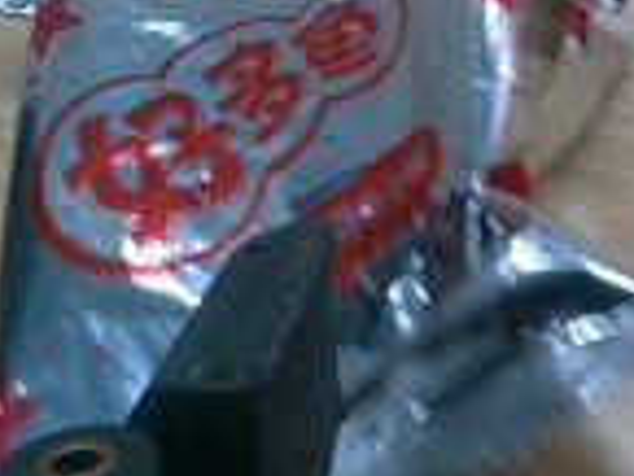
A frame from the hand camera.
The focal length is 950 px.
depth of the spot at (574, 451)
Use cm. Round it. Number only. 13
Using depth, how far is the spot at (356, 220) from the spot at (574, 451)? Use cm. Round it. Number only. 5
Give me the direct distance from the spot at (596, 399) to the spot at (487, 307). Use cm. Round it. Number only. 4
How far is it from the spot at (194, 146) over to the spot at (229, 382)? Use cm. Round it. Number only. 7
